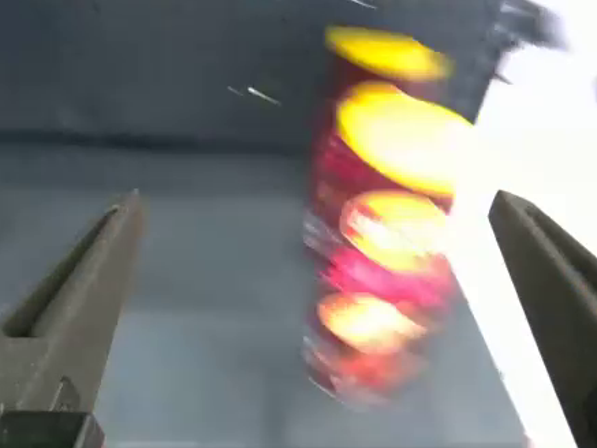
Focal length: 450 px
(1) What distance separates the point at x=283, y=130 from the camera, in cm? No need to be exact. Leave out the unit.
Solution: 48
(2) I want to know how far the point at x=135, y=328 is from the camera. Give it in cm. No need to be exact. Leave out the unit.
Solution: 36
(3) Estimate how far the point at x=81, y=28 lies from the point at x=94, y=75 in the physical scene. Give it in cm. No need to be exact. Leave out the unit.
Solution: 5
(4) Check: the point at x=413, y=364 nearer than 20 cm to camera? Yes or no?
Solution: No.
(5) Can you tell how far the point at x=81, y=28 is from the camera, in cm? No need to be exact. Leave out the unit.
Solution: 40
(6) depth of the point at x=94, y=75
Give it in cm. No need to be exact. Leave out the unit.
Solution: 43
